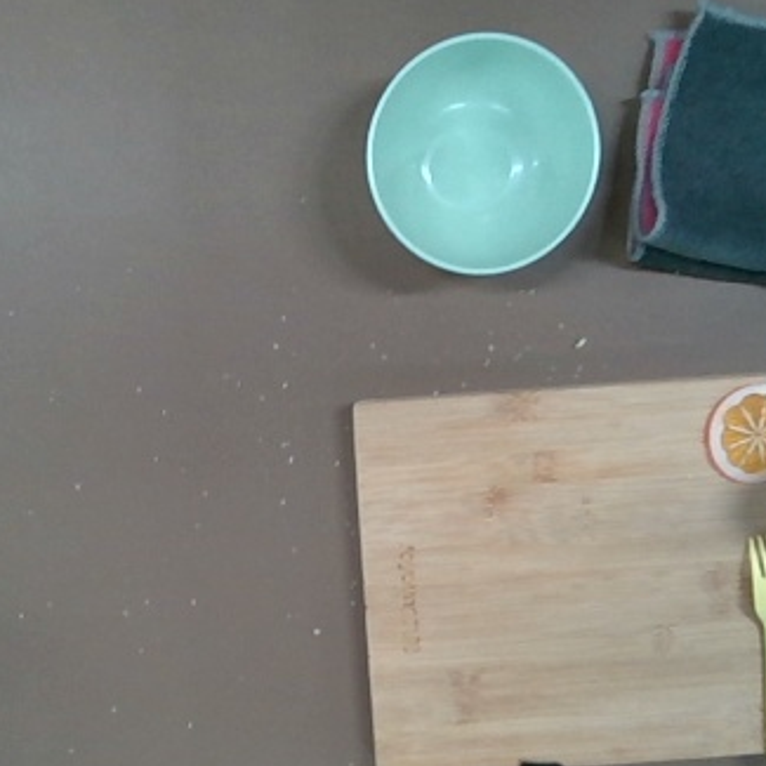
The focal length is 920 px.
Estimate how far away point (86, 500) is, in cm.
55.9
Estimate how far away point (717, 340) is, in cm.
53.5
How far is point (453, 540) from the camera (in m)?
0.55
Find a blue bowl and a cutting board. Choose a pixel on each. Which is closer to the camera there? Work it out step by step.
Blue bowl: pixel (486, 128), depth ≈ 49.9 cm
Cutting board: pixel (559, 613), depth ≈ 55.2 cm
Compare the depths: 49.9 < 55.2
Closer: blue bowl
